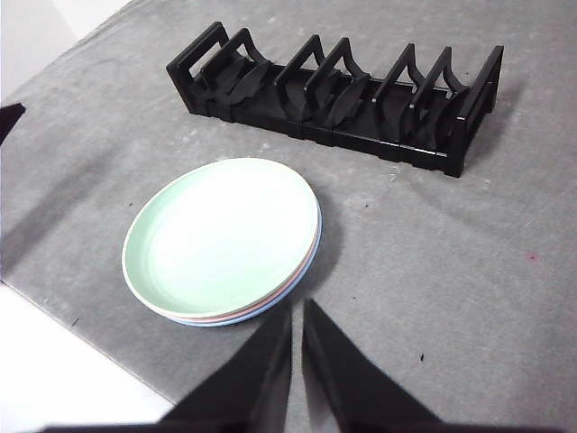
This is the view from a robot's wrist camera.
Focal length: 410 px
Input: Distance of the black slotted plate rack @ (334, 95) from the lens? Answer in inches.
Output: 20 inches
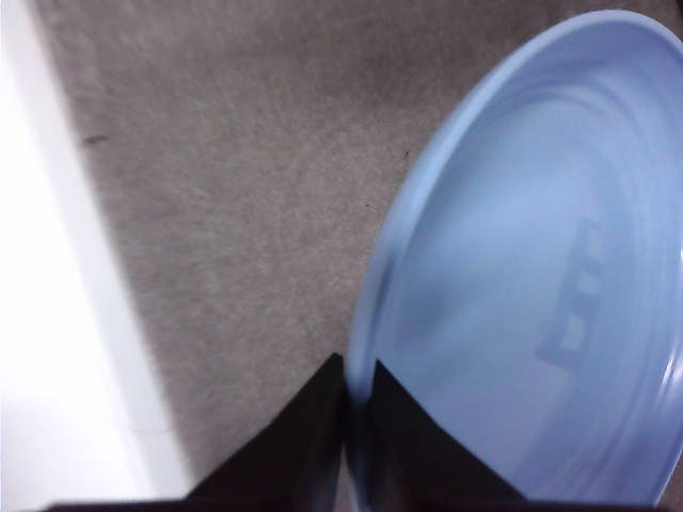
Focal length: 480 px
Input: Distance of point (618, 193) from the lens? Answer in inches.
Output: 7 inches
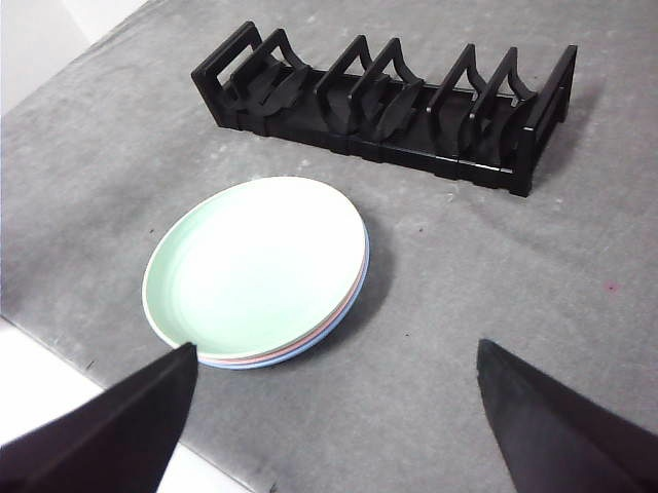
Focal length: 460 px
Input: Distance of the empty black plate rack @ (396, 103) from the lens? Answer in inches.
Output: 20 inches
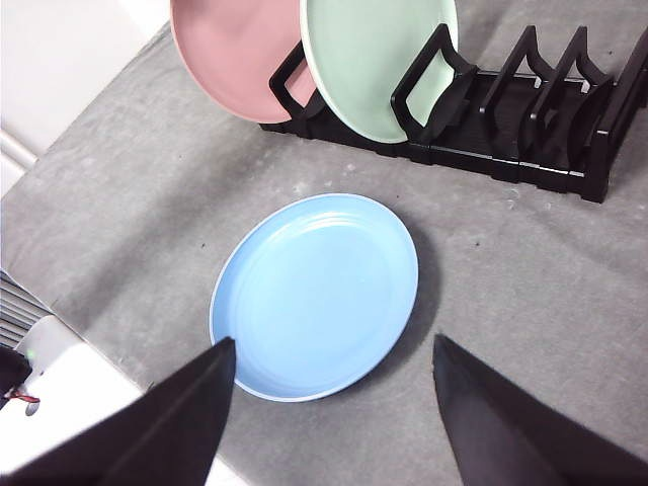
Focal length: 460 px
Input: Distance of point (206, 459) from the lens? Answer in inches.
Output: 4 inches
